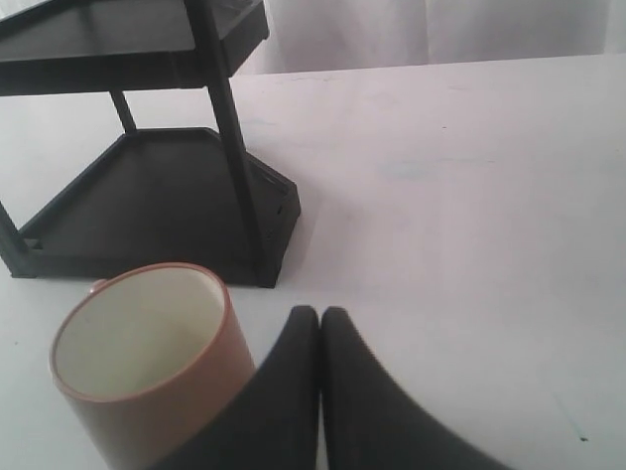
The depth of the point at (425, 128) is 55.4 centimetres.
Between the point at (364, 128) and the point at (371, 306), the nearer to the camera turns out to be the point at (371, 306).
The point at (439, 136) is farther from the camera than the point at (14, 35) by 13.9 centimetres.
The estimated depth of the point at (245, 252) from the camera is 38.9 centimetres.
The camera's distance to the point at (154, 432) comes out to 21.6 centimetres.
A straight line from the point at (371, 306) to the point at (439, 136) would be 26.3 centimetres long.
